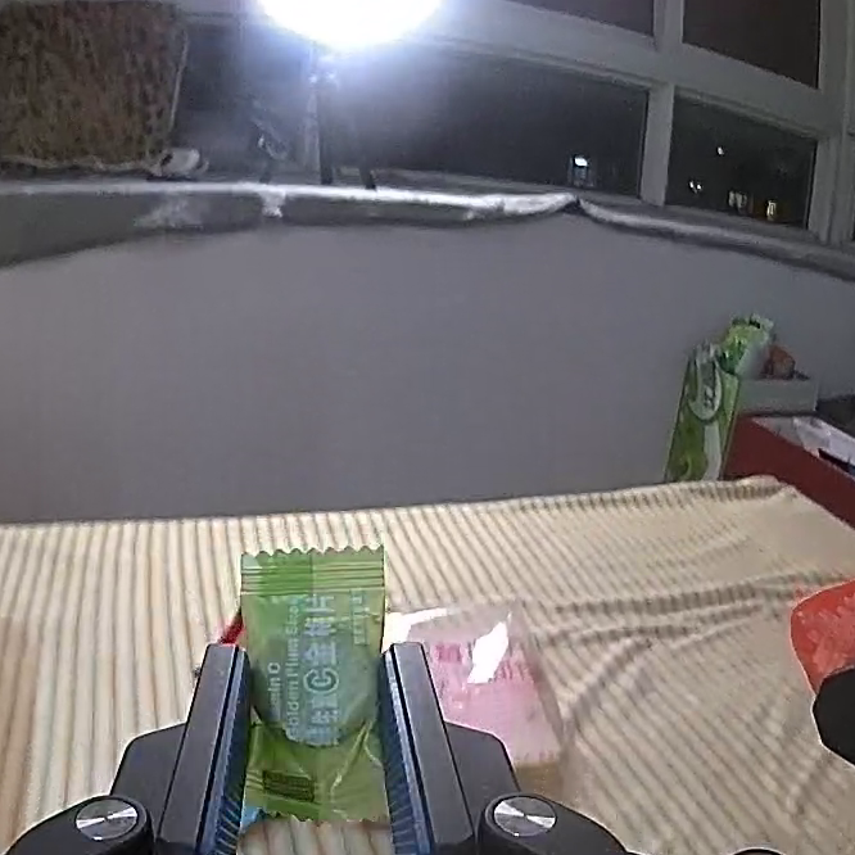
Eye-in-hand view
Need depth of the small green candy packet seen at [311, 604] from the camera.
11.9 centimeters
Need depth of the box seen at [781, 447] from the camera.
89.4 centimeters
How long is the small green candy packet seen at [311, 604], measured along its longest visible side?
4.1 centimeters
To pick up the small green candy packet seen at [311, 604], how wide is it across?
1.8 centimeters
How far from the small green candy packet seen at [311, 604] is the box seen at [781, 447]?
98.3 centimeters
